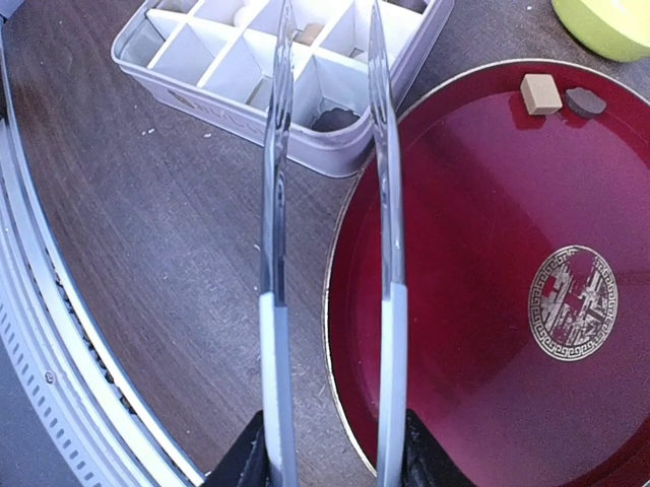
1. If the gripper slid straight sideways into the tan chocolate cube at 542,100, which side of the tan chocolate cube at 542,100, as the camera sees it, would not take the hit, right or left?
Right.
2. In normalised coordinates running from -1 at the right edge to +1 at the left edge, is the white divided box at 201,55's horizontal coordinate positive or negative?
Positive.
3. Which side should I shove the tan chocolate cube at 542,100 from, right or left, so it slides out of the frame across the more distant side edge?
Right.
